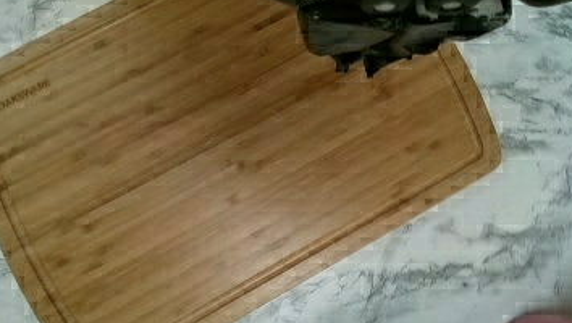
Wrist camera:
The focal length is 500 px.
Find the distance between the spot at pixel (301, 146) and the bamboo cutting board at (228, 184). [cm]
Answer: 7 cm.
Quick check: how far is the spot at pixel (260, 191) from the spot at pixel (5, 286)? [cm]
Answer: 23 cm.
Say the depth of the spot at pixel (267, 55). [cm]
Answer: 44 cm.
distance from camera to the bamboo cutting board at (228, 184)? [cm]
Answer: 42 cm.
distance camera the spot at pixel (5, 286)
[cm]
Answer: 41 cm.
